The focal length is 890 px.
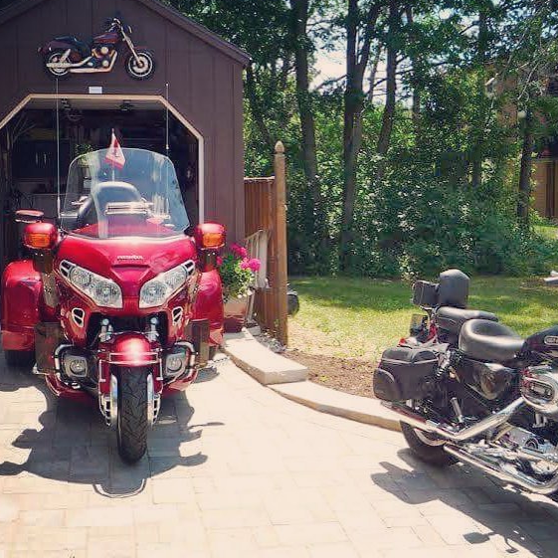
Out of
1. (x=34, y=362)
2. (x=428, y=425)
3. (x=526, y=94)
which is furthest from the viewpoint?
(x=526, y=94)

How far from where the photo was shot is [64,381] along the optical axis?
575 centimetres

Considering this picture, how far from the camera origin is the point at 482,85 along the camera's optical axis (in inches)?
724

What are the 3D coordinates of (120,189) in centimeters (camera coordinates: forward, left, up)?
(616, 109, 62)

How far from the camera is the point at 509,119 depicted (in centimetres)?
1998

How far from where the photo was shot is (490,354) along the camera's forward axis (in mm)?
4809

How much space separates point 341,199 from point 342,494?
1299 cm

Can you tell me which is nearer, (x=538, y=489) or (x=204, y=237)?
(x=538, y=489)

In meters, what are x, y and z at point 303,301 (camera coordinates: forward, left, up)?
(12.90, -0.36, -0.33)

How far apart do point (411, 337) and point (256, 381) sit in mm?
2013

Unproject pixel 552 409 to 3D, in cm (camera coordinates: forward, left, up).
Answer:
(432, -134, -64)

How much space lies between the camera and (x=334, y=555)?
4297mm

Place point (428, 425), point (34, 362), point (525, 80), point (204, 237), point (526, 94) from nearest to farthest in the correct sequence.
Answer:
point (428, 425) < point (204, 237) < point (34, 362) < point (525, 80) < point (526, 94)

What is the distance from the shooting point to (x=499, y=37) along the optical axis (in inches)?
687

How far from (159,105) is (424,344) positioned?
647 centimetres

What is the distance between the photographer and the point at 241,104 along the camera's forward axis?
31.9ft

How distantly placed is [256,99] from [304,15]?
2.24 m

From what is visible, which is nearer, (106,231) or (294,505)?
(294,505)

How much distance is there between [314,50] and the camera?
18067mm

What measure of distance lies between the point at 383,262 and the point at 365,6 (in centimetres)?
565

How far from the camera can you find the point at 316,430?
6.24m

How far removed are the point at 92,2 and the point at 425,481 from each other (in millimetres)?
6304
